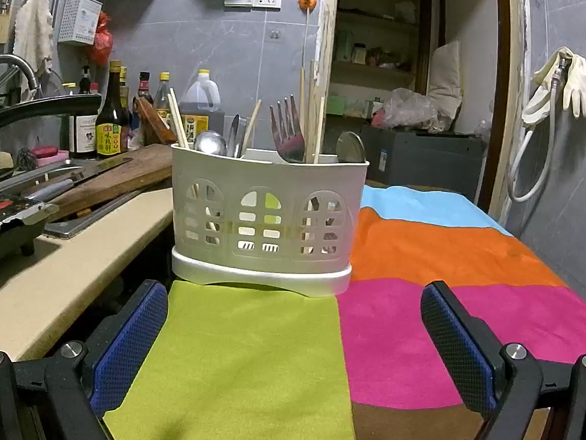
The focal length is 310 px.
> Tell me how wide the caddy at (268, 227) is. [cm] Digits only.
18
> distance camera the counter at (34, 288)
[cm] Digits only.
21
